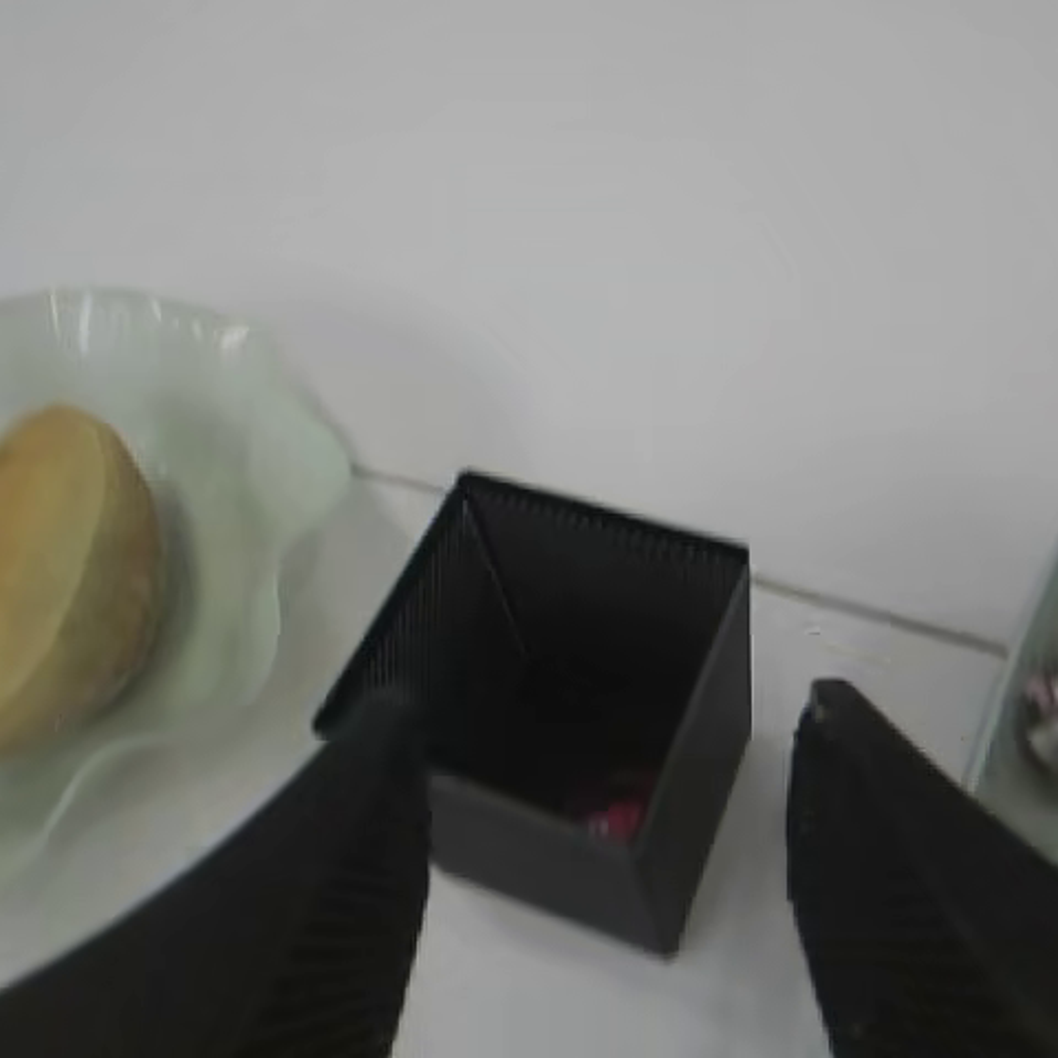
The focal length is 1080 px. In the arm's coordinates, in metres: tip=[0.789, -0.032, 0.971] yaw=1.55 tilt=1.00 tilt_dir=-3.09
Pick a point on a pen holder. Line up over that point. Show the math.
Pen holder: at (684, 750)
Spot straight below the gripper: (668, 979)
Offset right in the picture ≈ 0.007 m
Offset up in the picture ≈ 0.028 m
Picture right, in the arm's axes = (cos(yaw), sin(yaw)) = (cos(1.55), sin(1.55)) = (0.021, 1.000)
Picture up, in the arm's axes = (-sin(yaw), cos(yaw)) = (-1.000, 0.021)
Move = offset right × picture right + offset up × picture up = 0.007 × (0.021, 1.000) + 0.028 × (-1.000, 0.021) = (-0.028, 0.008) m
New position = tip + move = (0.789, -0.032) + (-0.028, 0.008) = (0.761, -0.024) m
Length of the move = √((-0.028)² + 0.008²) = 0.029 m
Lined up before the move (within 0.02 m)? 0.029 ≥ 0.02, so no
